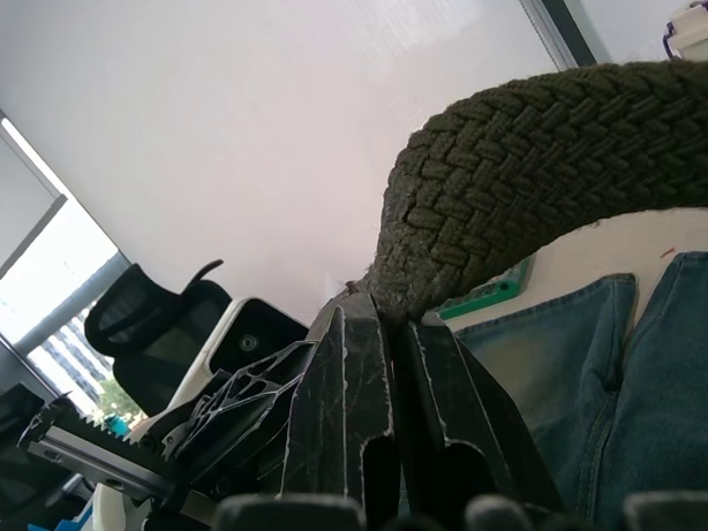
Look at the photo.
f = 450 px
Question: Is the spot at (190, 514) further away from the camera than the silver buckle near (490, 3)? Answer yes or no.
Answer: Not visible

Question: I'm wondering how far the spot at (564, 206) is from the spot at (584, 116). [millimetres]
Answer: 16 mm

